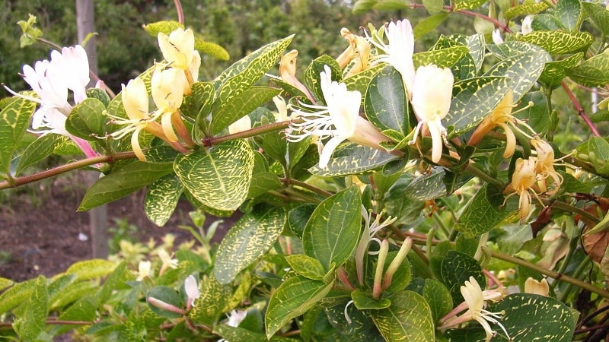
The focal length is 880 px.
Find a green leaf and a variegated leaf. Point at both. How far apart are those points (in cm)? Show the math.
Green leaf: at (122, 183), depth ~ 36.0 cm
Variegated leaf: at (354, 160), depth ~ 34.4 cm
Difference in the image plane ~ 9.5 cm
Depth difference = 36.0 - 34.4 = 1.6 cm
Distance = sqrt(difference in the image plane**2 + depth difference**2) = sqrt(9.5**2 + 1.6**2) = 9.6 cm
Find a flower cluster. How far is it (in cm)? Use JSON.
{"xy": [162, 95], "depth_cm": 32.9}
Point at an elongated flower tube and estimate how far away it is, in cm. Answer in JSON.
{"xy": [335, 120], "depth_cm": 31.5}
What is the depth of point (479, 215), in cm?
38.1
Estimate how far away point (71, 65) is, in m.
0.349
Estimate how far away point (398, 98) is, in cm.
32.0
